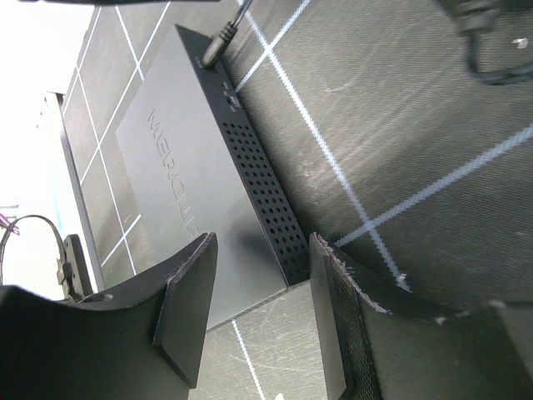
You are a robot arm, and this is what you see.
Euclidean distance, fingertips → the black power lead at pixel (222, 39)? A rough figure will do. 0.11 metres.
